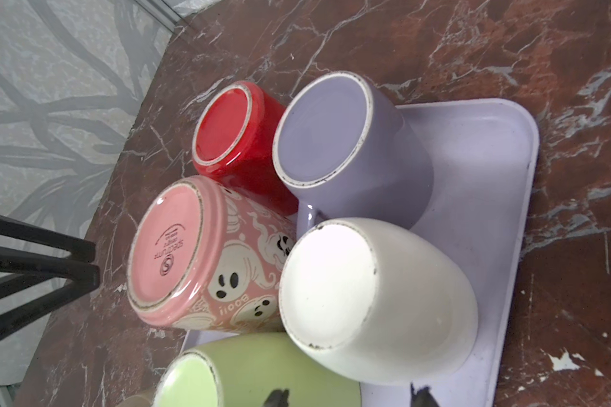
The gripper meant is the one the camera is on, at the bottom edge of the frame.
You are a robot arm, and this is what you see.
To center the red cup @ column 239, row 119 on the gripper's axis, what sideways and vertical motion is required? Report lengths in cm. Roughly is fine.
The alignment correction needed for the red cup @ column 239, row 119 in the gripper frame is 8 cm left and 4 cm up.
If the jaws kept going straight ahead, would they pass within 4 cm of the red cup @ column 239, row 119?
nope
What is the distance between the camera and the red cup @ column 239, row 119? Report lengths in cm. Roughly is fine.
The camera is 25 cm from the red cup @ column 239, row 119.
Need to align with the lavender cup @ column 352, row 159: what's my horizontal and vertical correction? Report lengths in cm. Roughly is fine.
The offset is 1 cm right and 4 cm up.
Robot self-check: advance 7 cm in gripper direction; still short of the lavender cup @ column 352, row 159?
yep
